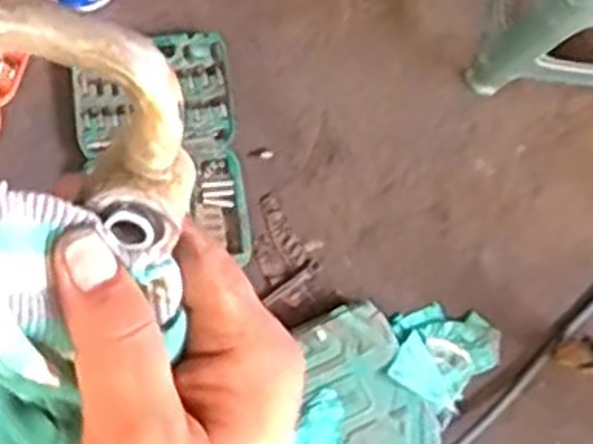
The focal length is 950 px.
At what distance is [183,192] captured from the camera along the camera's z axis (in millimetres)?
289

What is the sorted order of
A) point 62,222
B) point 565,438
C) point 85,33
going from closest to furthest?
point 85,33 → point 62,222 → point 565,438

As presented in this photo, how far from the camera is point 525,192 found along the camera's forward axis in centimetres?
160.8

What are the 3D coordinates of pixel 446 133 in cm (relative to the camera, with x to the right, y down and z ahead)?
(24.1, -14.4, 160.5)

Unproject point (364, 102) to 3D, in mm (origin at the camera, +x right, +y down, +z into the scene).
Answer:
(109, -197, 1606)

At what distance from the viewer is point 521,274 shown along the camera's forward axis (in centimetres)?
157.4

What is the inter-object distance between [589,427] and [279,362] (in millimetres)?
1357

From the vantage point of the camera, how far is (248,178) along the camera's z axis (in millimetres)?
1548

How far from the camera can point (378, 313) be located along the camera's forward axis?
1.497m

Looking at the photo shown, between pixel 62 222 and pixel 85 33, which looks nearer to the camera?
pixel 85 33

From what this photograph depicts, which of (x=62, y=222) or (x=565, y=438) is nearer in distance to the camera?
(x=62, y=222)

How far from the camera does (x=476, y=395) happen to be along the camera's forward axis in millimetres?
1526

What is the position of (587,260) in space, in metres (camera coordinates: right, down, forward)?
(0.460, 0.063, 1.603)

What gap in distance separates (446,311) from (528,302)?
0.133 meters

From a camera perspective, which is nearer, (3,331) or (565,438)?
(3,331)

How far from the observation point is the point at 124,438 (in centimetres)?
26.2

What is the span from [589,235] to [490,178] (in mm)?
183

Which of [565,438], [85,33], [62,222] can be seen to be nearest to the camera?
[85,33]

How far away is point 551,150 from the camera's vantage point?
163.6 cm

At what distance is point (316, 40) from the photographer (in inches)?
63.87

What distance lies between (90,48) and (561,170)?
1.463 m

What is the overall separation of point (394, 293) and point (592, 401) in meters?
0.343

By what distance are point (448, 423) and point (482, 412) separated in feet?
0.205
